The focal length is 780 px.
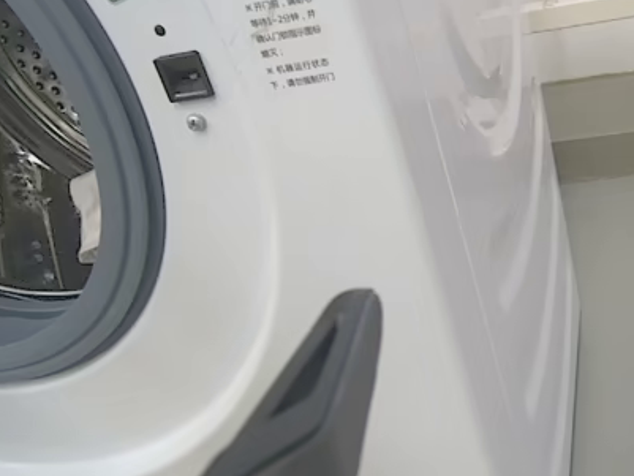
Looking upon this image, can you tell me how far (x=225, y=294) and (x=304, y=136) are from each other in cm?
12.2

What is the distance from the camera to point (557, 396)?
627 millimetres

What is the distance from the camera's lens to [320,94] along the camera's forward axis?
1.073ft

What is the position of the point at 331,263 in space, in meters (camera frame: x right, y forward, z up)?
(0.008, 0.373, -0.012)

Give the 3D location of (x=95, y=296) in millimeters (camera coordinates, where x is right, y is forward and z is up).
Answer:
(-112, 451, -30)

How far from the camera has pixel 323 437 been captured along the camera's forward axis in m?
0.082

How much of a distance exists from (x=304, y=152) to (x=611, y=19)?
81.7 cm

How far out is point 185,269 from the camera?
16.96 inches

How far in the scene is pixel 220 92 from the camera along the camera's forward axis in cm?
36.2

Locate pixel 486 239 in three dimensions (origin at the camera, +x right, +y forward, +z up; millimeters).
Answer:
(98, 446, -2)

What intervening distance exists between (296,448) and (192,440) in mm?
414

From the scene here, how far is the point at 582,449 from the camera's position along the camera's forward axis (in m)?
0.671

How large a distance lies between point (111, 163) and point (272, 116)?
0.098 m

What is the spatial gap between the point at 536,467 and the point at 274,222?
0.279 m

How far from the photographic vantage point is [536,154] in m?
0.646

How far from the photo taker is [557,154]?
1049 mm

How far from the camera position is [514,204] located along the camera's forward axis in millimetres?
533
